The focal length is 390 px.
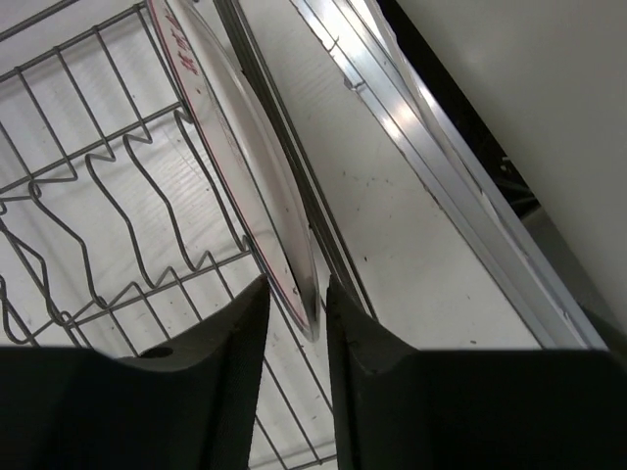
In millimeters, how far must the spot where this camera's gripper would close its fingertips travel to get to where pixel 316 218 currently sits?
142

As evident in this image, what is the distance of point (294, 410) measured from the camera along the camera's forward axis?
33.7cm

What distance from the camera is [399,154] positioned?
0.897 ft

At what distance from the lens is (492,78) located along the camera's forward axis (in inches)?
9.86

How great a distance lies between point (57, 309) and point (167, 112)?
0.626 ft

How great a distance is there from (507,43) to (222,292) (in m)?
0.261

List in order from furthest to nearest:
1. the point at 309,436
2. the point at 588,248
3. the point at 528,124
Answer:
the point at 309,436 → the point at 588,248 → the point at 528,124

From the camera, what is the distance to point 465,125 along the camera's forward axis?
0.278 meters

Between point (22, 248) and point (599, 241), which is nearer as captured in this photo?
point (599, 241)

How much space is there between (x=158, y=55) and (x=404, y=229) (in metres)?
0.211

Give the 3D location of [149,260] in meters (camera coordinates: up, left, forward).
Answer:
(-0.016, 0.130, 0.301)

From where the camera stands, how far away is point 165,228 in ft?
0.964

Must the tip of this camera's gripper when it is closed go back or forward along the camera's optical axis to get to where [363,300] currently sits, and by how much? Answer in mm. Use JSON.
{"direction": "forward", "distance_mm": 156}

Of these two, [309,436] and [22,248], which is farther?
[309,436]

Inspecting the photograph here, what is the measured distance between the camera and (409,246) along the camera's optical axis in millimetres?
292

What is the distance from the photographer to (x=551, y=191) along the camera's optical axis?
27.6 centimetres

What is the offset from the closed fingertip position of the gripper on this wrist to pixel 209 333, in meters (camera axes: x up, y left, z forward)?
(-0.005, 0.018, -0.060)

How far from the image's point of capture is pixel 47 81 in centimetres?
26.6

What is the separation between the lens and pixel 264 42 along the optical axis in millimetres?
256

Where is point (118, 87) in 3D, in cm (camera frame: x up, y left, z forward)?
(10.7, 13.7, 26.6)

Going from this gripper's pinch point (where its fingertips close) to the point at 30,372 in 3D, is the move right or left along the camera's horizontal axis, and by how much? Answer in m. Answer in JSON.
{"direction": "left", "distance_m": 0.018}

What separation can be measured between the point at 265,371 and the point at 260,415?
46 mm

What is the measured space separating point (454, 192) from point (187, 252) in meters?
0.208

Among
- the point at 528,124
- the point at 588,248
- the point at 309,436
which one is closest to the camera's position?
the point at 528,124

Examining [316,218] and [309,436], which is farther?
[309,436]

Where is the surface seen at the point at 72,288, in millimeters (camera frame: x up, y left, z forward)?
(-39, 197, 310)

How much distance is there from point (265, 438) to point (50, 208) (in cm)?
26.4
